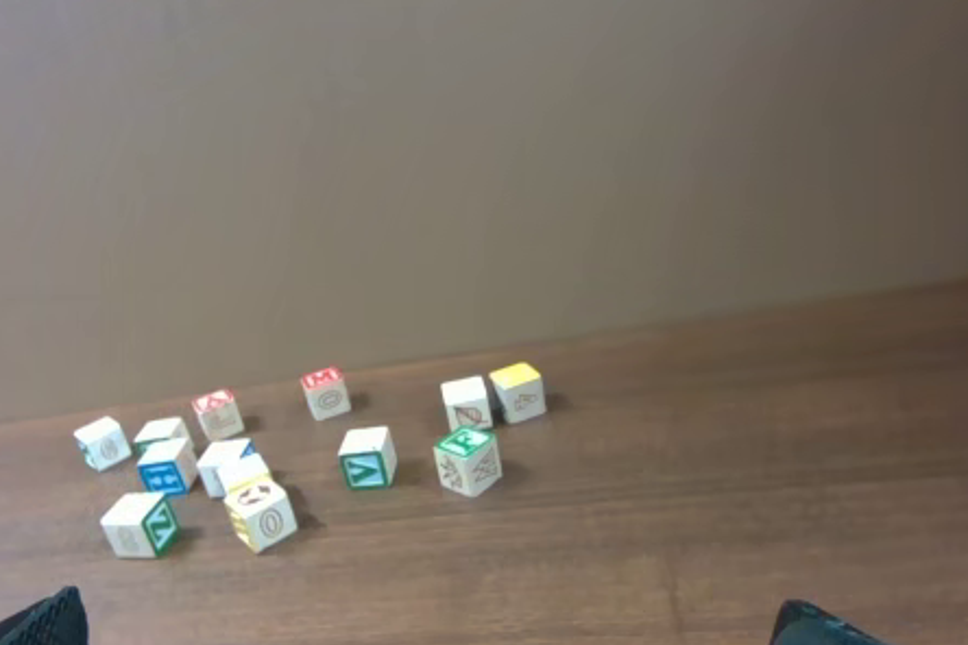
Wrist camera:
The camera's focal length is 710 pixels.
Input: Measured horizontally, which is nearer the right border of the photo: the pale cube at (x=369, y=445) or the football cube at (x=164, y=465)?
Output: the pale cube
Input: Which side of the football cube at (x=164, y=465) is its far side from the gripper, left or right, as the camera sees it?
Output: left
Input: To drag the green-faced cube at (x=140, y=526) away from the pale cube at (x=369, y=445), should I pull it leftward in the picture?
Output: yes
